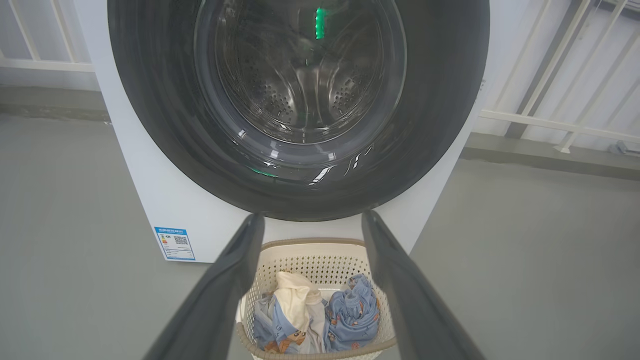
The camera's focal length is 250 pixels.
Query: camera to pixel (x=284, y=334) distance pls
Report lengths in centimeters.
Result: ~41.3 centimeters
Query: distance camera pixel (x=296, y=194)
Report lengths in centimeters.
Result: ~42.1 centimeters
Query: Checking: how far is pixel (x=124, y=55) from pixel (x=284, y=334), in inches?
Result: ~18.6 inches
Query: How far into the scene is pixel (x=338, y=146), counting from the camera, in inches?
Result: ~17.0 inches
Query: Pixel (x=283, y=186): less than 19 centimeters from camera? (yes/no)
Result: no
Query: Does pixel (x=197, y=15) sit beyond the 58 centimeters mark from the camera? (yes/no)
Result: no
